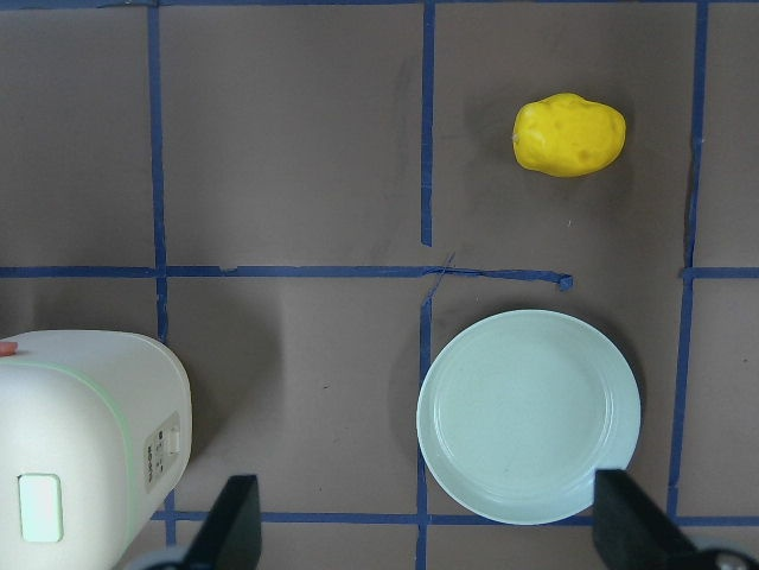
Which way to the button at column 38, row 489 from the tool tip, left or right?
To line up with the button at column 38, row 489, the gripper must shift left.
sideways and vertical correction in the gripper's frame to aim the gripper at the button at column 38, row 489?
The sideways and vertical offset from the gripper's axis to the button at column 38, row 489 is 228 mm to the left and 86 mm down.
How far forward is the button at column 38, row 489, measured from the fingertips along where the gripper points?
In the gripper's forward direction, the gap from the tips to the button at column 38, row 489 measures 175 mm.
